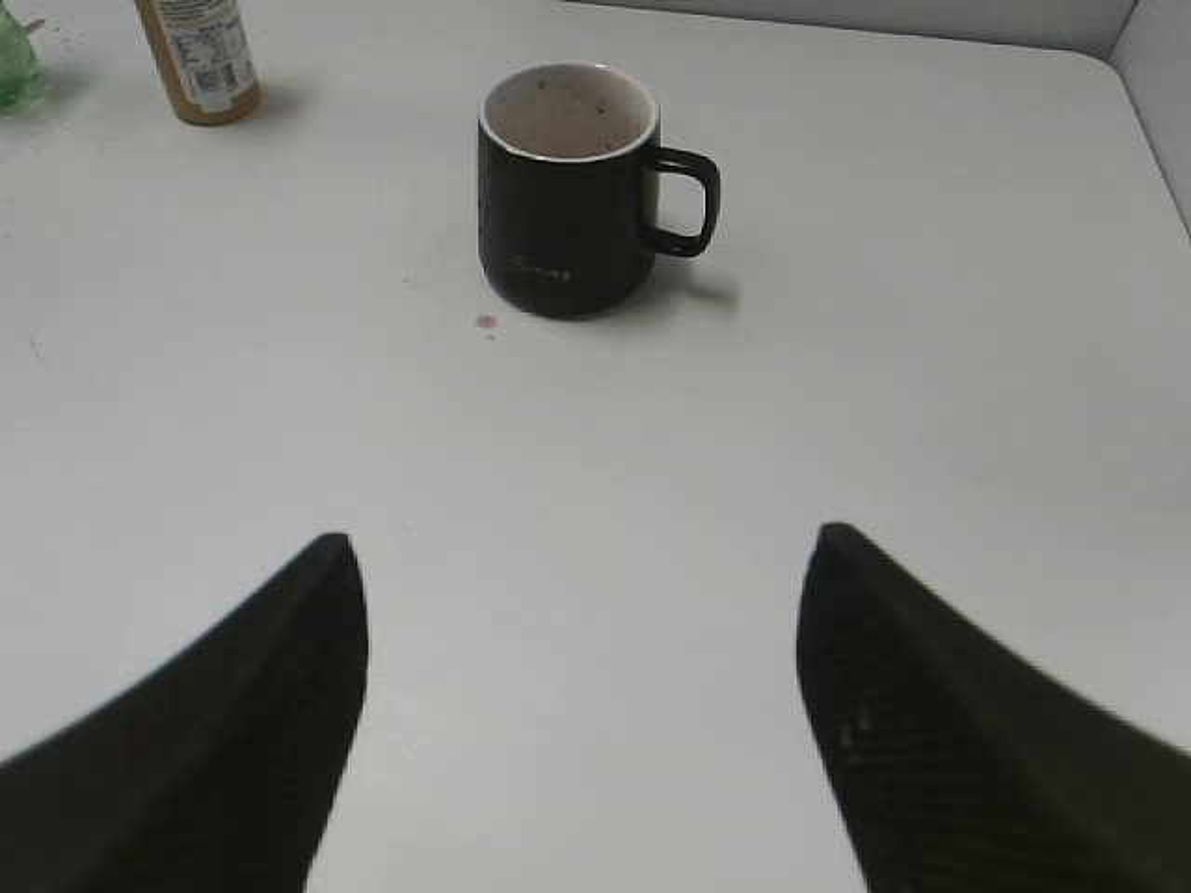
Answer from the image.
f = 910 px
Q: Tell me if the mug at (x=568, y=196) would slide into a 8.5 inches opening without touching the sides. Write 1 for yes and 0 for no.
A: 1
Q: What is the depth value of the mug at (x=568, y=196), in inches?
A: 15.3 inches
